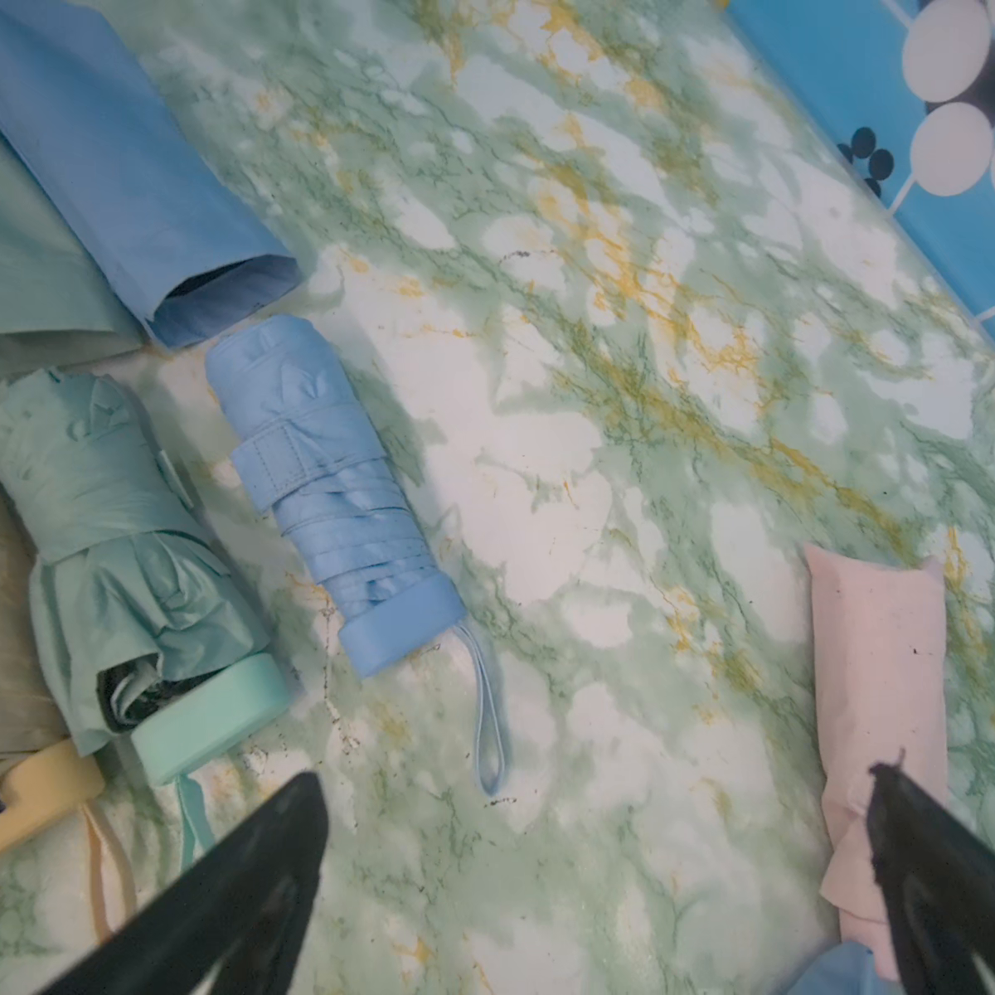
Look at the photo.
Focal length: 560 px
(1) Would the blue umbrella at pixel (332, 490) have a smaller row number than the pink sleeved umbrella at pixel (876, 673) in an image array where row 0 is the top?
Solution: yes
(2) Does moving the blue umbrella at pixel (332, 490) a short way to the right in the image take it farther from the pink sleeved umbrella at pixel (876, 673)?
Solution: no
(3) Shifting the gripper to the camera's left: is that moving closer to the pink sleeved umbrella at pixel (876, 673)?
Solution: no
